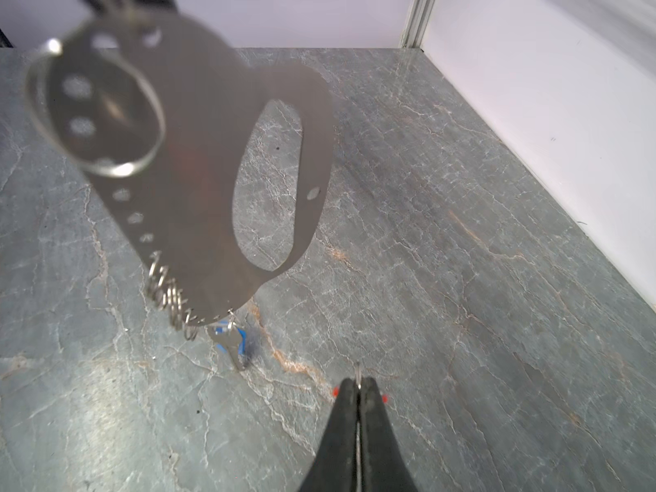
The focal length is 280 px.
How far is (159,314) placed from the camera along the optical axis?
257 mm

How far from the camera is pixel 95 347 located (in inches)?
9.47

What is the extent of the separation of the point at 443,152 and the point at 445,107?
0.127m

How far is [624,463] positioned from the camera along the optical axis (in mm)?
227

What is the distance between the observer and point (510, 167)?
1.368 ft

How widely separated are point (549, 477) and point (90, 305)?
0.408 metres

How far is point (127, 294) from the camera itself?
0.263 m

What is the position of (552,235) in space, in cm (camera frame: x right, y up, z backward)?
(31.6, 1.4, -35.5)

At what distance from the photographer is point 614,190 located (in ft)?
1.135

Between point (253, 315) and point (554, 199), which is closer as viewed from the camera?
point (253, 315)

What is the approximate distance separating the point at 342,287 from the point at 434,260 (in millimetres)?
116

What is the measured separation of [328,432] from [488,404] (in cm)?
24.3

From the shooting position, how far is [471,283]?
0.995 ft

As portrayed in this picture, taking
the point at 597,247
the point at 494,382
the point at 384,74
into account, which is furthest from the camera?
the point at 384,74

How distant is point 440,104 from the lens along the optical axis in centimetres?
48.7

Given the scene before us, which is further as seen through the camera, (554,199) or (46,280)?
(554,199)

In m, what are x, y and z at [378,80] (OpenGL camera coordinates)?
(0.096, 0.290, -0.499)

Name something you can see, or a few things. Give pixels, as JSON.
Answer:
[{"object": "keyring", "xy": [197, 170]}]
